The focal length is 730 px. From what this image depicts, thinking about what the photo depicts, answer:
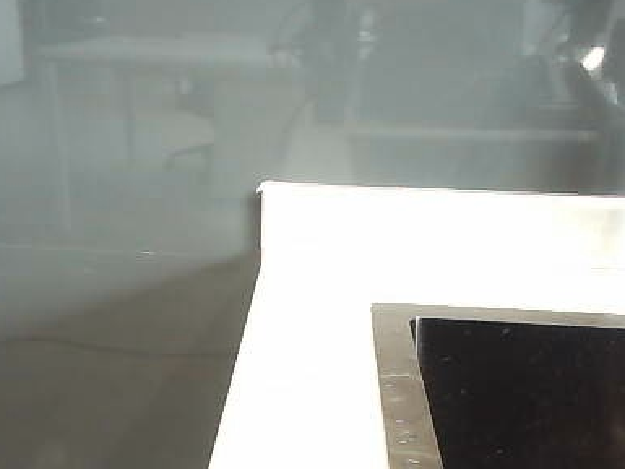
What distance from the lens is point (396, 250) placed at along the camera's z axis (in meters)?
0.619

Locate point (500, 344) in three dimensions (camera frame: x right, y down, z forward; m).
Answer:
(0.125, 0.074, 0.494)

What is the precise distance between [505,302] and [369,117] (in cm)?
18.3

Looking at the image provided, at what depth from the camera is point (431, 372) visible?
49.8 cm

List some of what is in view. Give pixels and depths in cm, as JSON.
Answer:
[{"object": "sink", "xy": [593, 453], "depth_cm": 51.0}]

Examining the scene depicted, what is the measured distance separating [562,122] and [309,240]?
221mm

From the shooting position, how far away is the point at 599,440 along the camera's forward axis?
0.507 meters

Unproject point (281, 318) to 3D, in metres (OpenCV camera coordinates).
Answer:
(-0.021, 0.057, 0.492)

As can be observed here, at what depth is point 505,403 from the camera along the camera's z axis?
50.3cm

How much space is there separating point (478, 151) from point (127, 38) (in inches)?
11.52

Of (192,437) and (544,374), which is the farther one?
(192,437)

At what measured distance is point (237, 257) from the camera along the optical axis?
63.9 cm

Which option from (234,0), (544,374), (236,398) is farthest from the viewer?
(234,0)

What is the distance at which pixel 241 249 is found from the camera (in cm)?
63.6

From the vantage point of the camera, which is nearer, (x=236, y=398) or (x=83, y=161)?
(x=236, y=398)

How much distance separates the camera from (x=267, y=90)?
0.597 m

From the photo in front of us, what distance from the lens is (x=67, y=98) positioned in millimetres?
601
